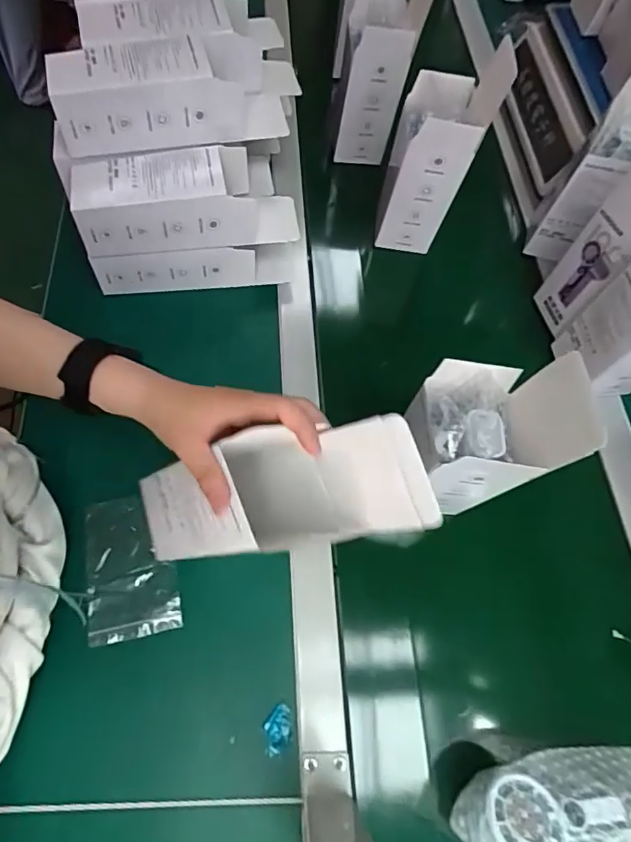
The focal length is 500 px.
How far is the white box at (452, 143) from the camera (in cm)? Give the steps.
Endpoints: (508, 34), (397, 250)
Physical size ~ 28.7 cm
Size in the image = sqrt((508 - 397)**2 + (250 - 34)**2) = 243 px
Depth = focal length * physical size / size in the image = 500 * 28.7 / 243 = 59.1 cm
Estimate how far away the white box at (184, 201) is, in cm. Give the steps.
Endpoints: (72, 217), (291, 200)
Physical size ~ 24.9 cm
Size in the image = sqrt((291 - 72)**2 + (217 - 200)**2) = 220 px
Depth = focal length * physical size / size in the image = 500 * 24.9 / 220 = 56.6 cm
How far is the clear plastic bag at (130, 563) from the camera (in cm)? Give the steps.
Endpoints: (132, 495), (132, 640)
Physical size ~ 14.5 cm
Size in the image = 640 - 495 = 145 px
Depth = focal length * physical size / size in the image = 500 * 14.5 / 145 = 50.0 cm
